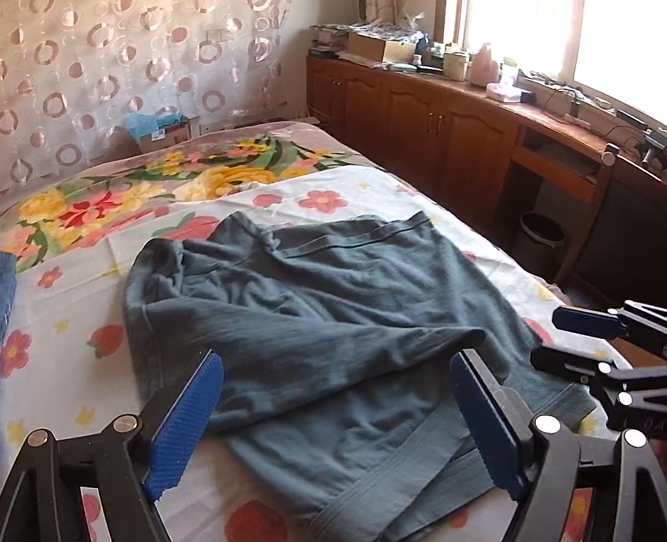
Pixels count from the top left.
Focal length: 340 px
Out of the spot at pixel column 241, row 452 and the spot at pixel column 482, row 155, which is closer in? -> the spot at pixel column 241, row 452
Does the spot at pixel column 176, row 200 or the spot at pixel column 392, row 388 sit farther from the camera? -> the spot at pixel column 176, row 200
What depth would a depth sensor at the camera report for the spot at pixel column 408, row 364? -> 8.8 in
